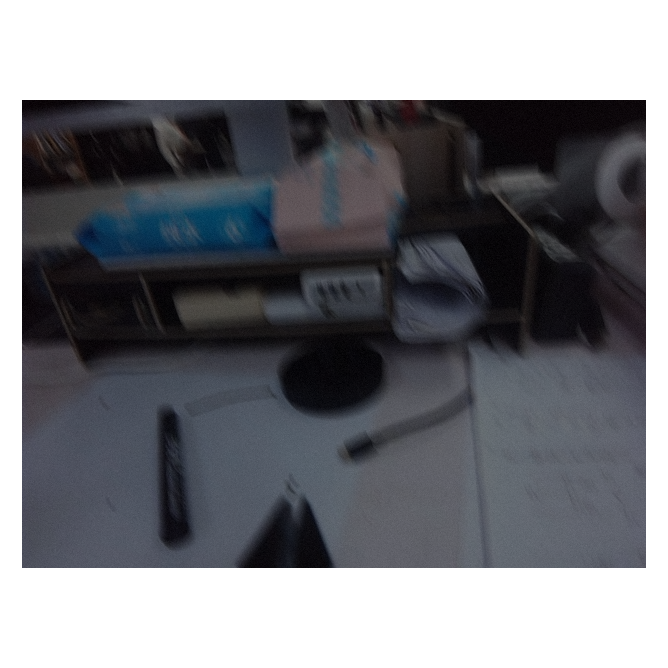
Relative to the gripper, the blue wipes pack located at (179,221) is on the left.
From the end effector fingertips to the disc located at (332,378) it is 32 cm.
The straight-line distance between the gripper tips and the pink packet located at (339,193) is 35 cm.
